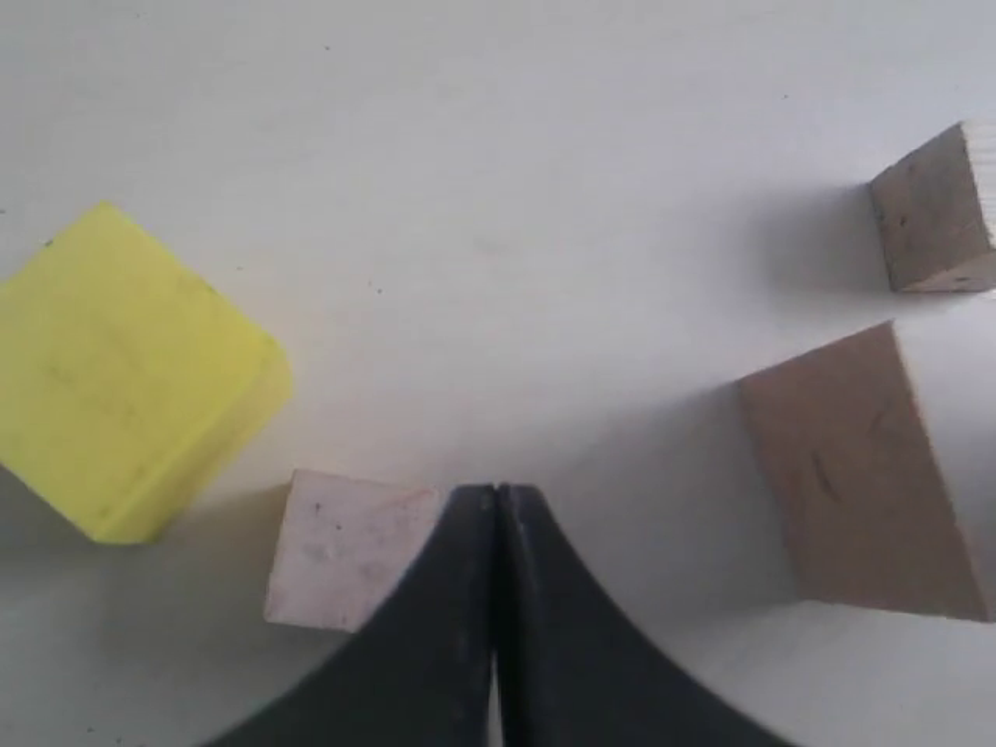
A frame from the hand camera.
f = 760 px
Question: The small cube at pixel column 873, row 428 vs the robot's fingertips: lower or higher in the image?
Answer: higher

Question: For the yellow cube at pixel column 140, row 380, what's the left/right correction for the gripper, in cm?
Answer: left 8.4 centimetres

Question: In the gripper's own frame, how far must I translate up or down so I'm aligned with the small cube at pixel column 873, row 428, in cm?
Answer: down 2.7 centimetres

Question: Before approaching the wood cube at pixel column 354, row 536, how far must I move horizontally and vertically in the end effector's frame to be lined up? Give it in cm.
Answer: left 3.9 centimetres, then down 4.9 centimetres

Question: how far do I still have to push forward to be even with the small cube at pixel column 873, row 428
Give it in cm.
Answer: approximately 9.2 centimetres

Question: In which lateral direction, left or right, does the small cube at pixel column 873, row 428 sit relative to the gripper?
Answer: right

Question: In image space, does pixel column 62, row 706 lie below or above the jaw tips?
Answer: below

